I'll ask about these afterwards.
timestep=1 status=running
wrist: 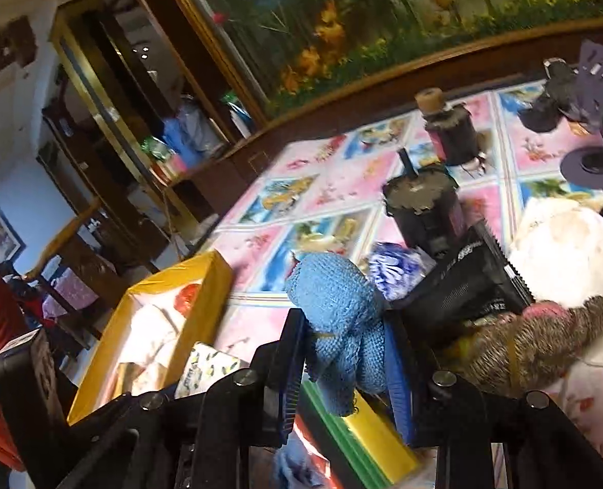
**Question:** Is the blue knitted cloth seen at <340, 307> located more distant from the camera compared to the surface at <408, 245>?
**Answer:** no

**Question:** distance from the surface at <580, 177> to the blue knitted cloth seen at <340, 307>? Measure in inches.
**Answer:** 11.1 in

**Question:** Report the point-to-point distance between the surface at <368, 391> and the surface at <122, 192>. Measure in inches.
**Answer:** 160.4 in

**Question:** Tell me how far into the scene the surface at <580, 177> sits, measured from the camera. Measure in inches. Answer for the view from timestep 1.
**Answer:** 8.1 in

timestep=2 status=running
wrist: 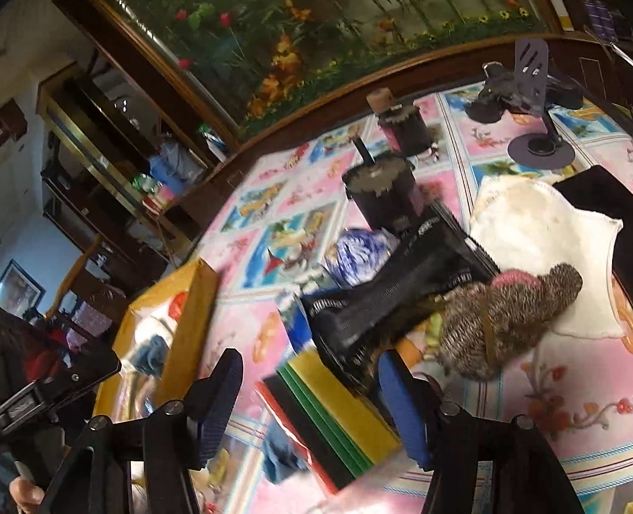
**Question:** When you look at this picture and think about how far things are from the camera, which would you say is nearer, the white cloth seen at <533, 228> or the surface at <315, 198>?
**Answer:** the white cloth seen at <533, 228>

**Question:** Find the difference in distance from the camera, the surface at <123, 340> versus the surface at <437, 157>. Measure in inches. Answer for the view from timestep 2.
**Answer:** 4.0 in

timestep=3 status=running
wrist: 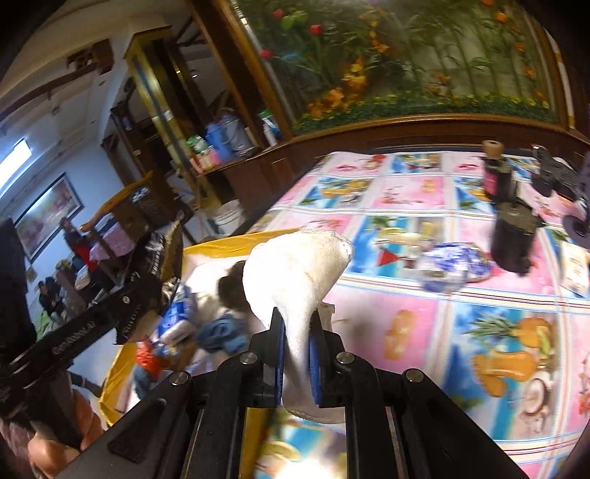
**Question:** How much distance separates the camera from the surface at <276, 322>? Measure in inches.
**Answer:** 3.9 in

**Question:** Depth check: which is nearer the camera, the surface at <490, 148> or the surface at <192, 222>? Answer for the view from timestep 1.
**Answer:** the surface at <490, 148>

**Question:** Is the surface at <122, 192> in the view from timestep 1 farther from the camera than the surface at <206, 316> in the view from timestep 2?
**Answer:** yes

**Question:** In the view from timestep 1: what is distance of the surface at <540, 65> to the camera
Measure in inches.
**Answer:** 29.8 in

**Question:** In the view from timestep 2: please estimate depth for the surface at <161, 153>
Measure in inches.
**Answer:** 61.1 in

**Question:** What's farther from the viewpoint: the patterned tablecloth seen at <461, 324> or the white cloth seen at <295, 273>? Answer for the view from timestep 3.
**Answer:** the patterned tablecloth

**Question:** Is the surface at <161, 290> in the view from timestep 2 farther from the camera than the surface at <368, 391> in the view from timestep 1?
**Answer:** yes

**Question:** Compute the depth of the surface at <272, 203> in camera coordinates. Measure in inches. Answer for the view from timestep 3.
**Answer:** 19.7 in

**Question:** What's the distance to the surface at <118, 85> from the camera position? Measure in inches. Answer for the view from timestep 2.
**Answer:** 111.3 in

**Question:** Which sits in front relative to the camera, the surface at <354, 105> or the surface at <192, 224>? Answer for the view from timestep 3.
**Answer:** the surface at <354, 105>

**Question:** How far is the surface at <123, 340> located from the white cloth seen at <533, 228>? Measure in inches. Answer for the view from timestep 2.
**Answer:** 23.2 in

